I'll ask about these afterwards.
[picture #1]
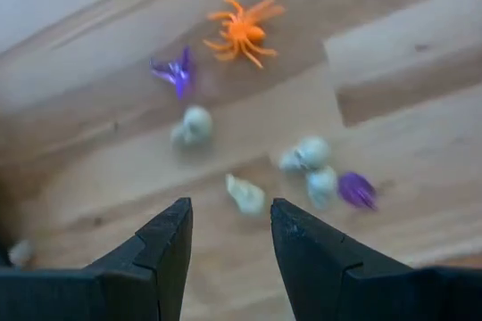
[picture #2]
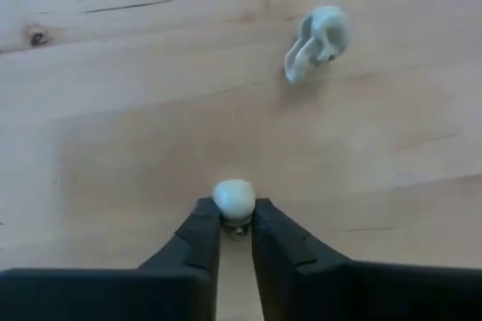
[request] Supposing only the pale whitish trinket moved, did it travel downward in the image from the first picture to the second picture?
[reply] no
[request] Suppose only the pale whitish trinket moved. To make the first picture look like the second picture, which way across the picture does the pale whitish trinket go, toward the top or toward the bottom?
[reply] toward the top
